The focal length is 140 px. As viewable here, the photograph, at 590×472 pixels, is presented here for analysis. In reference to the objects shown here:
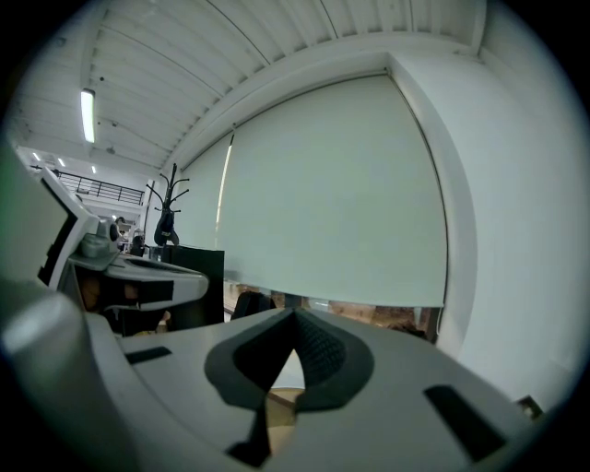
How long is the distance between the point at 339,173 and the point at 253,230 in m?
0.697

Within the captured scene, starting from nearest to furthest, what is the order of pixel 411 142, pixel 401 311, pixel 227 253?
pixel 411 142 < pixel 401 311 < pixel 227 253

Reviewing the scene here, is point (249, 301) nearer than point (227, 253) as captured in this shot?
Yes

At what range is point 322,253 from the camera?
74.5 centimetres

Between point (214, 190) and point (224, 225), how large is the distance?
499mm

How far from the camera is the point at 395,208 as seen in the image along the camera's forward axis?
1.993ft

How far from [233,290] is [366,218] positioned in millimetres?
1539

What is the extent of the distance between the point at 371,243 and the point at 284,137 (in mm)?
1029

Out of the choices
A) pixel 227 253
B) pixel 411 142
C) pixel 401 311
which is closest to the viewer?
pixel 411 142

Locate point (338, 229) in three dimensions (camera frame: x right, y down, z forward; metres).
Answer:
(0.224, -0.041, 0.723)

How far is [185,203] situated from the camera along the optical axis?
1695 millimetres

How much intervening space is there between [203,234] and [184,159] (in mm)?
1691

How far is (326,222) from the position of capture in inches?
29.76

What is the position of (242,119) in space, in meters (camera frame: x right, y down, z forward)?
(-0.633, -1.377, 1.276)

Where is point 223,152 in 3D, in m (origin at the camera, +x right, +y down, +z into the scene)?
(-0.869, -0.998, 1.381)

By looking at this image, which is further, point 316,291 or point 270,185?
point 270,185

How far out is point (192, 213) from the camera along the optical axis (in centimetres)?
151.8

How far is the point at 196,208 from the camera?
1.469 meters

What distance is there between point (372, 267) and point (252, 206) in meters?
0.910

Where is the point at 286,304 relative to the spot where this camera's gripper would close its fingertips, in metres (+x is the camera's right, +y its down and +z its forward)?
(-0.062, 0.389, 0.738)

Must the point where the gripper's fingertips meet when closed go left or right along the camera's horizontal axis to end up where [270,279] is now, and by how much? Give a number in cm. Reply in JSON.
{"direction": "left", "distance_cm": 16.4}

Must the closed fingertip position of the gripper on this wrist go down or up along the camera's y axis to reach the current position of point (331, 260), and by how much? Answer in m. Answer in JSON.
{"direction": "down", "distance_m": 0.073}

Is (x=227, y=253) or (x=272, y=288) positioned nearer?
(x=272, y=288)

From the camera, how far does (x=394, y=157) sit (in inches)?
24.61

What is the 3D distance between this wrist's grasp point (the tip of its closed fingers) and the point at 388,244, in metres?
0.674

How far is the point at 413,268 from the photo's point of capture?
0.537 metres

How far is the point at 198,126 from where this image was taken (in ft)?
4.363
